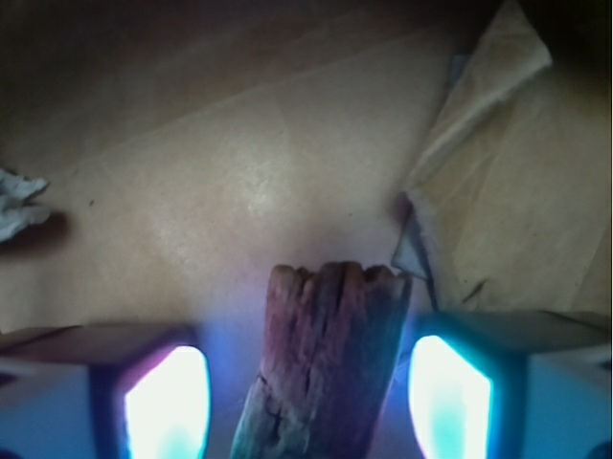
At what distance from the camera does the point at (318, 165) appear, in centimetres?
8.6 cm.
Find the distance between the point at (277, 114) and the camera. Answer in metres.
0.086 m.
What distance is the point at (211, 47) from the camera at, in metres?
0.087 m.
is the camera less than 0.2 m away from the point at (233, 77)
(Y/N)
Y.
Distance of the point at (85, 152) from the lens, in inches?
3.4 in.
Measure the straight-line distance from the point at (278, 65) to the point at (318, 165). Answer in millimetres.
31 mm.
